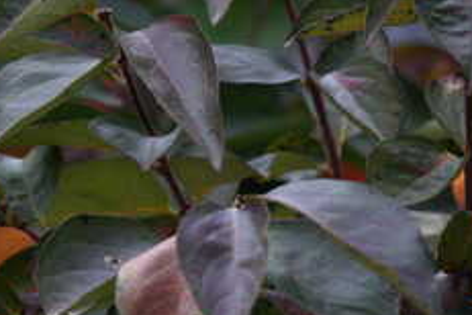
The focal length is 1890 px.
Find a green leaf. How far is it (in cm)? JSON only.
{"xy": [368, 234], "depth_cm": 84.8}
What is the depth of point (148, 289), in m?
0.888
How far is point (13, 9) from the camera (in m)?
0.940
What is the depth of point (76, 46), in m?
0.957
